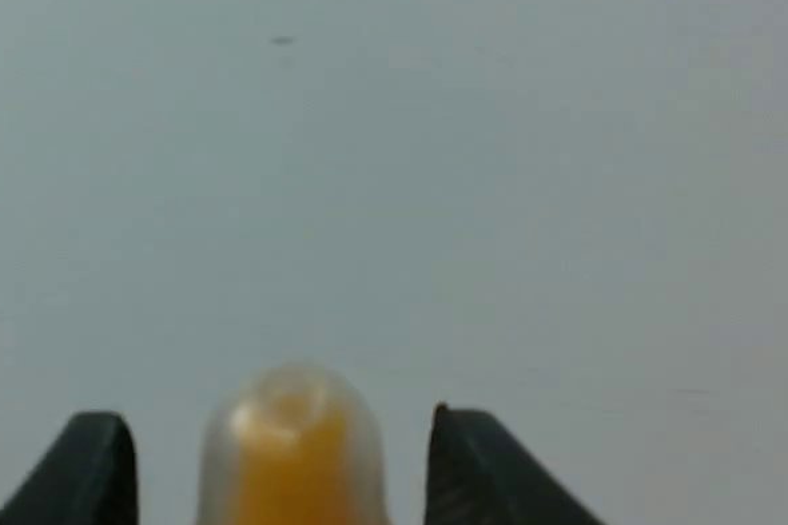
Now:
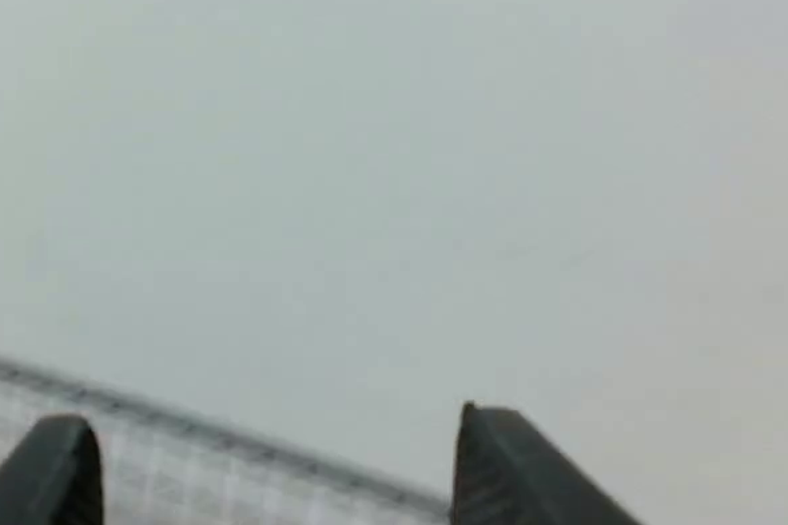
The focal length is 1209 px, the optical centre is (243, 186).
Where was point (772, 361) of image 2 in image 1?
hidden
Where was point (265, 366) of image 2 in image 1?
hidden
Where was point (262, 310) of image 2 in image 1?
hidden
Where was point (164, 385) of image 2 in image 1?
hidden
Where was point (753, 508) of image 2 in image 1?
out of view
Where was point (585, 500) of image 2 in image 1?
on the gripper
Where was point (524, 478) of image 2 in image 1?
on the gripper
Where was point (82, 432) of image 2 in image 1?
on the gripper
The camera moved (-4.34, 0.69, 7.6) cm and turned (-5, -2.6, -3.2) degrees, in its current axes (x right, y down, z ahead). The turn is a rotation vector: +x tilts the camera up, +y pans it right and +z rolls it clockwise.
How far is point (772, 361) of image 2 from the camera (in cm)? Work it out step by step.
Match in image 1: hidden, so can't triangulate
Depth ≈ 38.5 cm
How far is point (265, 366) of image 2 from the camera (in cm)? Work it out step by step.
Match in image 1: hidden, so can't triangulate
Depth ≈ 48.4 cm
